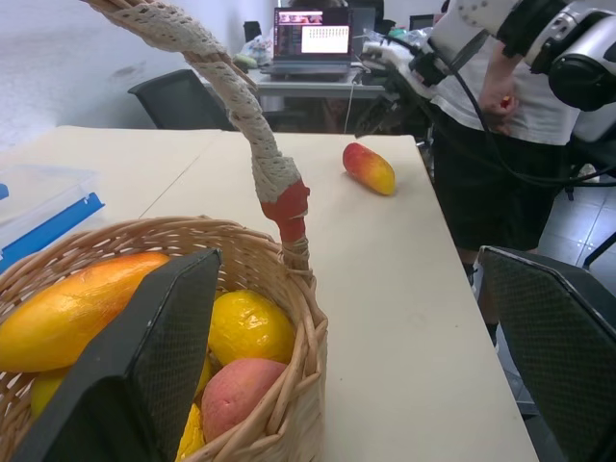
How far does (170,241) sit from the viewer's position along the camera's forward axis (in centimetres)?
27.6

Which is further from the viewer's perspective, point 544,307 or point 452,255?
point 452,255

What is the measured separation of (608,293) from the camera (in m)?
0.067

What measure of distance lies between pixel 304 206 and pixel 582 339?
0.140 m

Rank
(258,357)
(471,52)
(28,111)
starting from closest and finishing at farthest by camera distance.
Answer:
(258,357), (471,52), (28,111)

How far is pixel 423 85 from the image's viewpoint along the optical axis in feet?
1.479

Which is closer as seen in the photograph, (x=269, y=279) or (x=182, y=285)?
(x=182, y=285)

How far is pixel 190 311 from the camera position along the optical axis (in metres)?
0.078

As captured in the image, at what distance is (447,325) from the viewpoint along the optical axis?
331 millimetres

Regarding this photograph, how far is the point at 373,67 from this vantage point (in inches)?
18.97

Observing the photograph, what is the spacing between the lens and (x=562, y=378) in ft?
0.229

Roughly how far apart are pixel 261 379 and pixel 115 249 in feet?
0.496

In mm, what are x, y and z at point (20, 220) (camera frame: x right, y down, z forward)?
(-309, -10, 409)

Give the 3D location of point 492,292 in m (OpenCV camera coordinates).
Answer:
(0.049, 0.016, 0.098)

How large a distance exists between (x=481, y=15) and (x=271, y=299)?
0.346m

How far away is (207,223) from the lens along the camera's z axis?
26.8 centimetres

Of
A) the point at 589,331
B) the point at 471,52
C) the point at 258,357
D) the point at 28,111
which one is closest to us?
the point at 589,331

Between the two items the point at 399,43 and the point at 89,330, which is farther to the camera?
the point at 399,43

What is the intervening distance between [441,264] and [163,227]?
0.931 ft

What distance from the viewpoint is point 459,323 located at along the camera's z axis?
0.333 meters

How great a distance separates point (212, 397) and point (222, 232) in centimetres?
11.1

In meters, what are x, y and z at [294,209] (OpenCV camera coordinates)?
(-0.006, -0.011, 0.189)

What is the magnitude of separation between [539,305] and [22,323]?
9.91 inches
